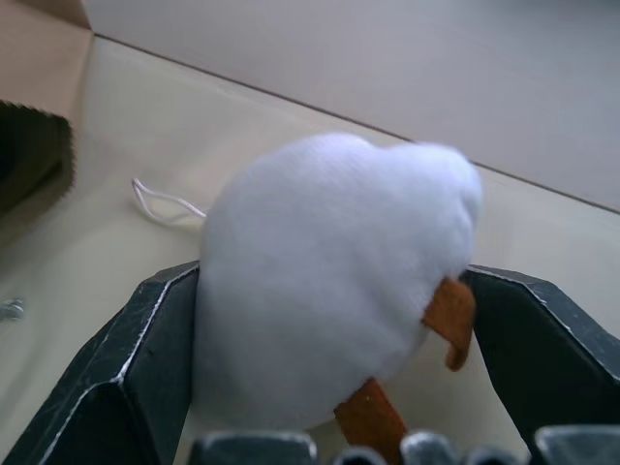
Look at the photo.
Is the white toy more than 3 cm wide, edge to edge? yes
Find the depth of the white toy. 7.8 cm or so.
